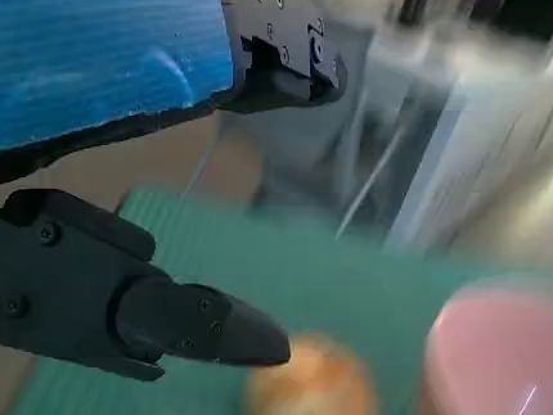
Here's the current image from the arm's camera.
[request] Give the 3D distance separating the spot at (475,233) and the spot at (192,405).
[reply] Estimated: 73.8 in.
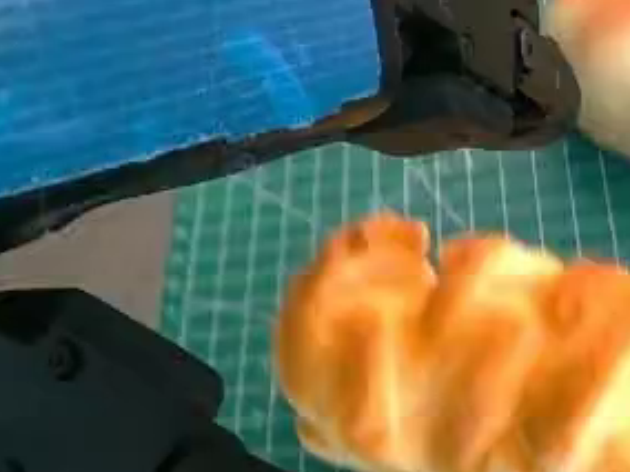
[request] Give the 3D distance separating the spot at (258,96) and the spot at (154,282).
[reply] Estimated: 8.3 in.
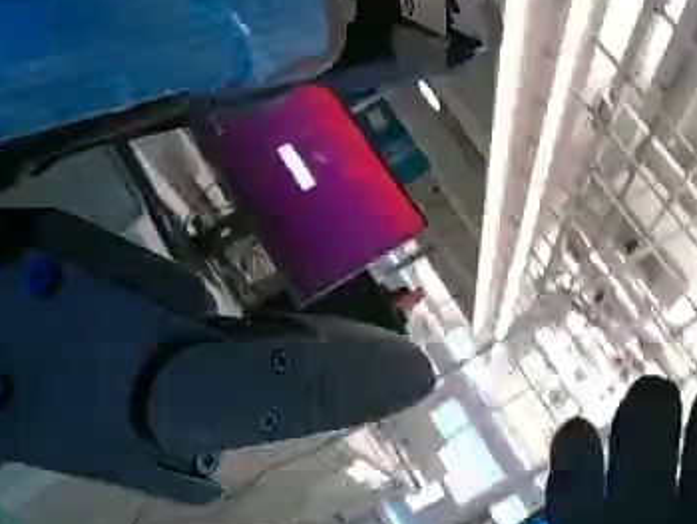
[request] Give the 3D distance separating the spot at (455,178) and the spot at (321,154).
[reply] Estimated: 154.3 in.
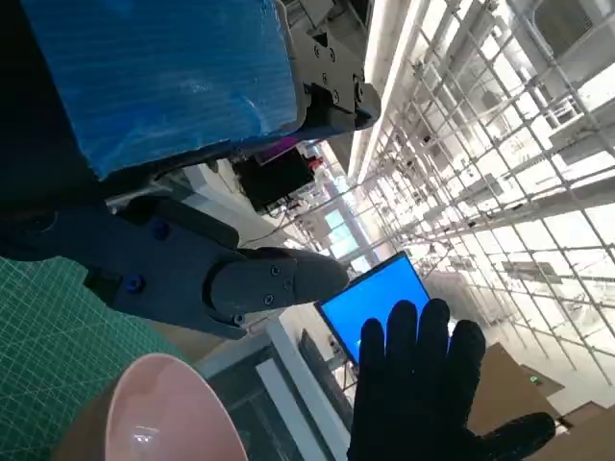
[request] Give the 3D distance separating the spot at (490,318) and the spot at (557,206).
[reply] Estimated: 93.1 in.
